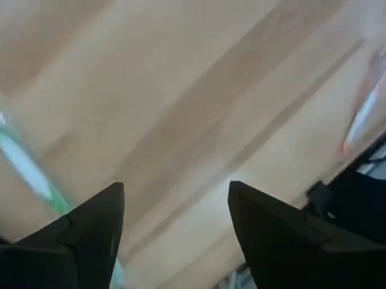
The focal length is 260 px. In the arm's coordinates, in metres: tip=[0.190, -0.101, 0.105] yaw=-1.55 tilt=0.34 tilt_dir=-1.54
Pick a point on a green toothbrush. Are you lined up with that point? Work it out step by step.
Green toothbrush: pixel (26, 164)
Going straight down, the gripper lands at: (120, 123)
Error right in the picture ≈ -0.076 m
Error up in the picture ≈ -0.027 m
Picture right, in the arm's axes = (cos(yaw), sin(yaw)) = (cos(-1.55), sin(-1.55)) = (0.021, -1.000)
Picture up, in the arm's axes = (-sin(yaw), cos(yaw)) = (1.000, 0.021)
Move = error right · picture right + error up · picture up = -0.076 · (0.021, -1.000) + (-0.027) · (1.000, 0.021) = (-0.029, 0.075) m
Goal = tip + move = (0.190, -0.101) + (-0.029, 0.075) = (0.161, -0.026) m
Length of the move = √((-0.029)² + 0.075²) = 0.080 m
Lined up (within 0.02 m)? 0.080 ≥ 0.02, so no
